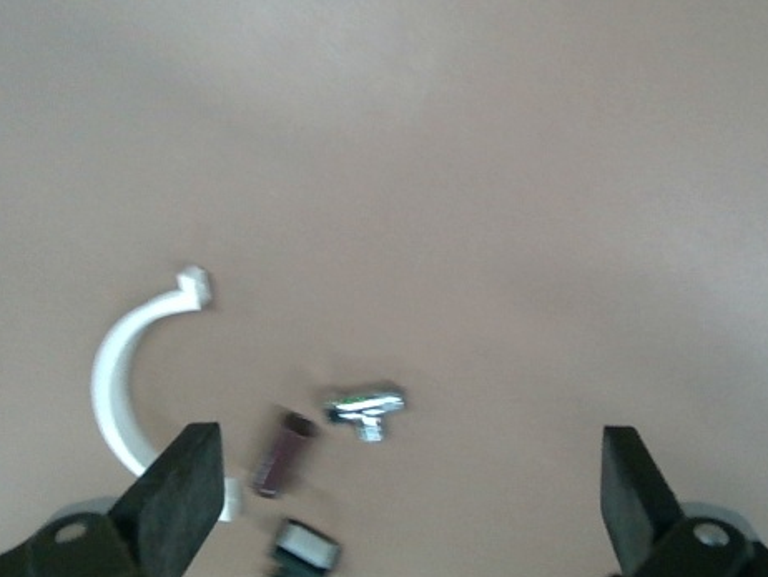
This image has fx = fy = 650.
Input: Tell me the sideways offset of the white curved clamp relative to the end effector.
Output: left: 10.0 in
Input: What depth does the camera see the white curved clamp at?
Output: 19.5 in
